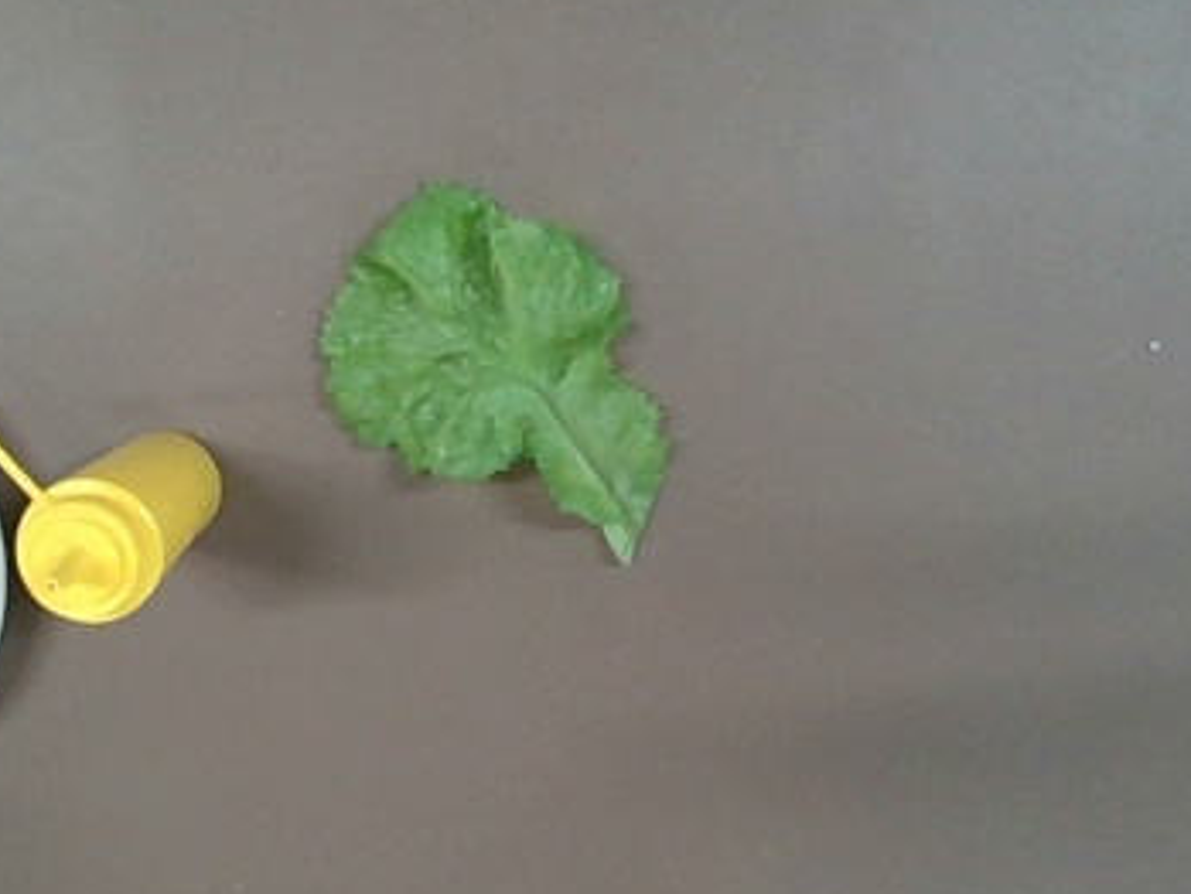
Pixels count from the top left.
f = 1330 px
- Which of the yellow squeeze bottle at (107, 530) or the lettuce leaf sits with a smaller gap to the image's upper border?
A: the lettuce leaf
B: the yellow squeeze bottle
- A
- Does a tool sliding straight from the yellow squeeze bottle at (107, 530) to the lettuce leaf move toward the image's left edge?
A: yes
B: no
- B
- Which way would a fan aimed from the lettuce leaf at the yellow squeeze bottle at (107, 530) push the air, left or right as seen by the camera?
A: right
B: left
- B
- In OpenGL-style texture coordinates with v = 0 at the bottom of the image, which has the greater v, the yellow squeeze bottle at (107, 530) or the lettuce leaf?
A: the yellow squeeze bottle
B: the lettuce leaf
- B
